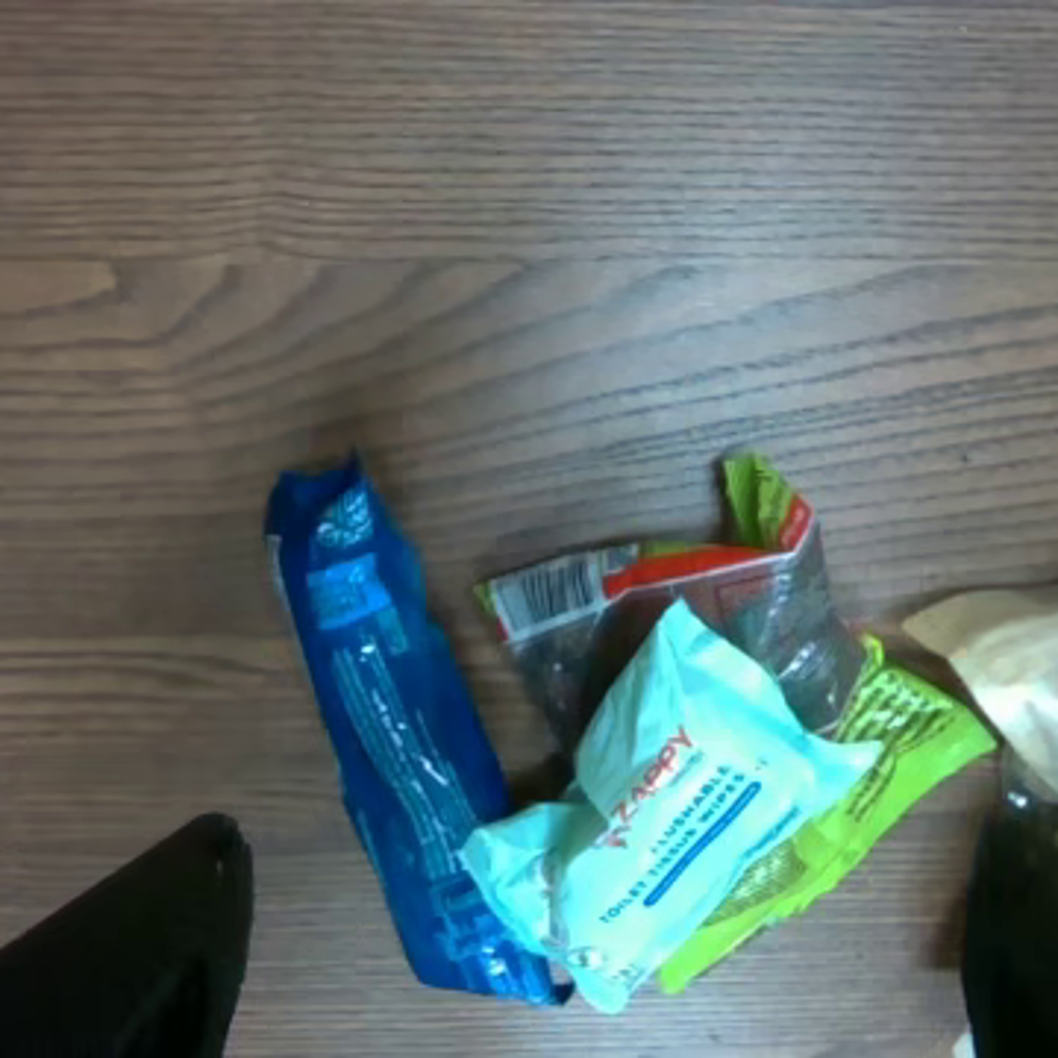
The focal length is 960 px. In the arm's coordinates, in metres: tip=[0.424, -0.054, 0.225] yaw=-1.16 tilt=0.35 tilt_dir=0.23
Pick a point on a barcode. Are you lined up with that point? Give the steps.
Barcode: at (548, 592)
Where the gripper would land: (544, 563)
Gap right in the picture: about 0.001 m
Gap up in the picture: about -0.008 m
Picture right, in the arm's axes = (cos(yaw), sin(yaw)) = (cos(-1.16), sin(-1.16)) = (0.399, -0.917)
Picture up, in the arm's axes = (-sin(yaw), cos(yaw)) = (0.917, 0.399)
Move = gap right * picture right + gap up * picture up = 0.001 * (0.399, -0.917) + (-0.008) * (0.917, 0.399) = (-0.007, -0.004) m
Target = tip + move = (0.424, -0.054) + (-0.007, -0.004) = (0.417, -0.058) m
Length of the move = sqrt((-0.007)^2 + (-0.004)^2) = 0.008 m
Lined up (within 0.02 m)? 0.008 < 0.02, so yes
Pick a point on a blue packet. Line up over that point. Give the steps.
Blue packet: at (424, 780)
Where the gripper would land: (544, 563)
Gap right in the picture: about -0.037 m
Gap up in the picture: about -0.066 m
Picture right, in the arm's axes = (cos(yaw), sin(yaw)) = (cos(-1.16), sin(-1.16)) = (0.399, -0.917)
Picture up, in the arm's axes = (-sin(yaw), cos(yaw)) = (0.917, 0.399)
Move = gap right * picture right + gap up * picture up = -0.037 * (0.399, -0.917) + (-0.066) * (0.917, 0.399) = (-0.075, 0.008) m
Target = tip + move = (0.424, -0.054) + (-0.075, 0.008) = (0.349, -0.046) m
Length of the move = sqrt((-0.075)^2 + 0.008^2) = 0.075 m
Lined up before the move (within 0.02 m)? 0.075 >= 0.02, so no
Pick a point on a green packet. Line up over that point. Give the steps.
Green packet: at (900, 715)
Where the gripper would land: (544, 563)
Gap right in the picture: about 0.122 m
Gap up in the picture: about -0.052 m
Picture right, in the arm's axes = (cos(yaw), sin(yaw)) = (cos(-1.16), sin(-1.16)) = (0.399, -0.917)
Picture up, in the arm's axes = (-sin(yaw), cos(yaw)) = (0.917, 0.399)
Move = gap right * picture right + gap up * picture up = 0.122 * (0.399, -0.917) + (-0.052) * (0.917, 0.399) = (0.001, -0.133) m
Target = tip + move = (0.424, -0.054) + (0.001, -0.133) = (0.425, -0.187) m
Length of the move = sqrt(0.001^2 + (-0.133)^2) = 0.133 m
Lined up before the move (within 0.02 m)? 0.133 >= 0.02, so no
